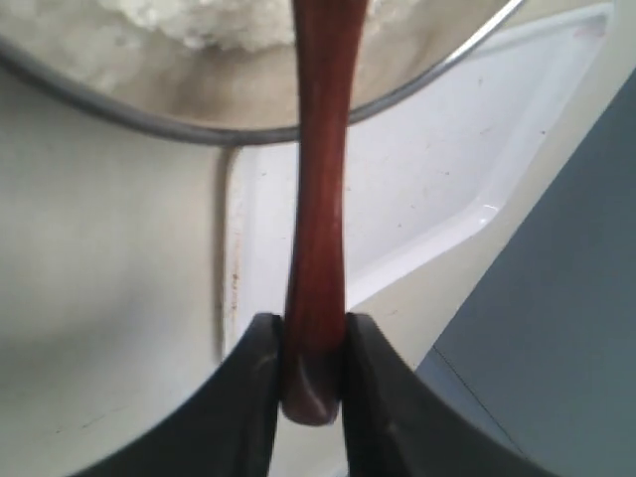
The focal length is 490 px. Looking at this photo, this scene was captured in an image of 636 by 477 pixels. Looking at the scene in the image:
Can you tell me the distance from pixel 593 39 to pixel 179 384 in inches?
12.48

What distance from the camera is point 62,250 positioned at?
16.0 cm

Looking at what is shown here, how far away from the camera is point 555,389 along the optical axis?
0.864m

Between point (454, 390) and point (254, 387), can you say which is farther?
point (454, 390)

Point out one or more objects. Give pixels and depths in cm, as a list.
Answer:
- tray (417,179): 28.9 cm

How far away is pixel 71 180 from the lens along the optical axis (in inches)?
5.70

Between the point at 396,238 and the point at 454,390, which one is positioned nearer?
the point at 396,238

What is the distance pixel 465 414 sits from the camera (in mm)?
1076

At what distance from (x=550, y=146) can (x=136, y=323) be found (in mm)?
357

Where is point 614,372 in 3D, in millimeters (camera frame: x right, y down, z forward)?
(461, 239, 766)

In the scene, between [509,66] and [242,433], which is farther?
[509,66]

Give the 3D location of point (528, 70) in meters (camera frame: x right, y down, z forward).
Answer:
(0.123, -0.086, 0.287)

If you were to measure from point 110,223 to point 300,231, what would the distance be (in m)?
0.093

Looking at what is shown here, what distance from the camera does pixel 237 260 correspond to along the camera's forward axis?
0.688 feet

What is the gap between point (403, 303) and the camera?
1.483 ft

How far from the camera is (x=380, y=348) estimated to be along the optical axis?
0.097 m

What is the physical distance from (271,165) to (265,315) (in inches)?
3.70

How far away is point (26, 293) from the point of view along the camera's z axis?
0.531ft
